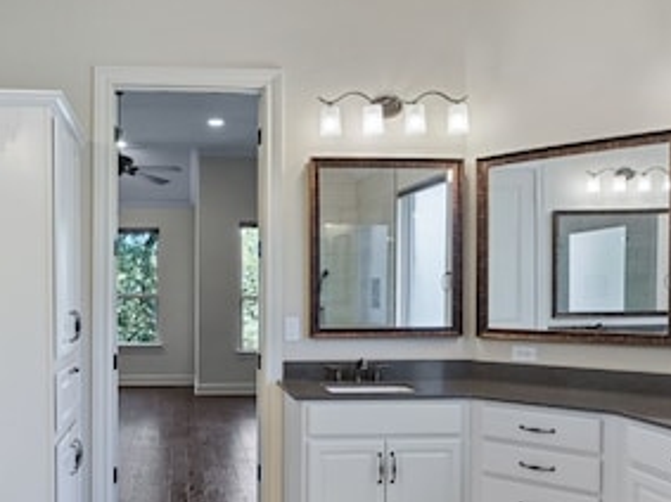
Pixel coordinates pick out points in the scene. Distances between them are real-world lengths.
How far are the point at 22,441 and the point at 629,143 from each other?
2.89 meters

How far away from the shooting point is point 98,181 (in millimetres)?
3582

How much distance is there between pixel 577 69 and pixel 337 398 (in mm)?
1876

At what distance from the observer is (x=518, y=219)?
12.3 feet

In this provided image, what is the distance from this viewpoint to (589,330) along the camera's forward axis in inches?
140

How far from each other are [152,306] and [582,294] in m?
7.09

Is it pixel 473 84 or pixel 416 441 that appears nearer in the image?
pixel 416 441

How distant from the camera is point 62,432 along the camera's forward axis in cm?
297

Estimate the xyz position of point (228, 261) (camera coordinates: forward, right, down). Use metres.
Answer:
(9.10, -1.36, 0.14)

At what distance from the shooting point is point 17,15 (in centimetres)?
358

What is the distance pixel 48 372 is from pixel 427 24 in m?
2.58

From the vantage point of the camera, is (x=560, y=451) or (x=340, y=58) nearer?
(x=560, y=451)

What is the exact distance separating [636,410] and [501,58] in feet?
5.99

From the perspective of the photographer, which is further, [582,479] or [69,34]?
[69,34]

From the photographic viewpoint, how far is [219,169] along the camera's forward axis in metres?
9.01

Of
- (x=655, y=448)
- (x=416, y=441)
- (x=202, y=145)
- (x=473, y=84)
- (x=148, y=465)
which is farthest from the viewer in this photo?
(x=202, y=145)

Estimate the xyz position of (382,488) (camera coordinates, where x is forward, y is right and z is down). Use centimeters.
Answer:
(329, 20, 107)

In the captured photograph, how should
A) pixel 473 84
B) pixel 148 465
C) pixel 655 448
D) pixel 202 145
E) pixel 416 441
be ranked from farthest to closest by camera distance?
pixel 202 145
pixel 148 465
pixel 473 84
pixel 416 441
pixel 655 448

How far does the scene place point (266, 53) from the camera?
3.82 m

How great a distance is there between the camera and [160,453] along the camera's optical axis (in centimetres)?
576

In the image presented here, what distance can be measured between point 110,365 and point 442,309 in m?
1.71

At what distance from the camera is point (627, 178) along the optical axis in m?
3.53

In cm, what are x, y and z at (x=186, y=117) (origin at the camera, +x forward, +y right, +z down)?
(663, -137, -120)
